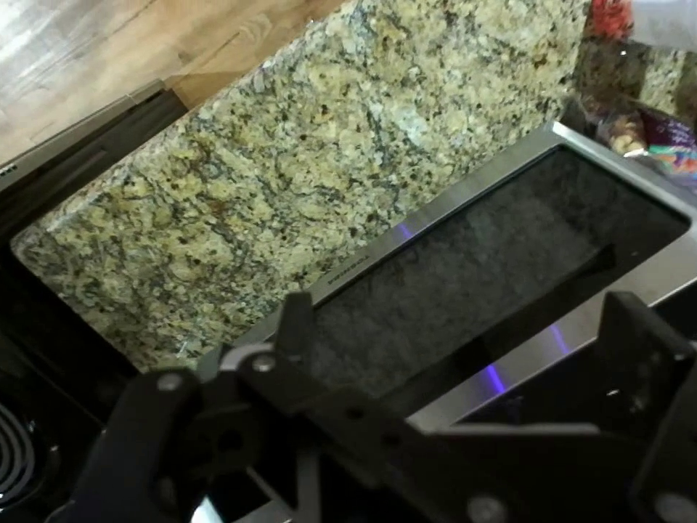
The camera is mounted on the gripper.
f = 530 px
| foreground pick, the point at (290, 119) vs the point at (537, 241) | the point at (537, 241) |
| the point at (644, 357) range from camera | 13.6 centimetres |
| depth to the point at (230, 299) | 56.9 centimetres |
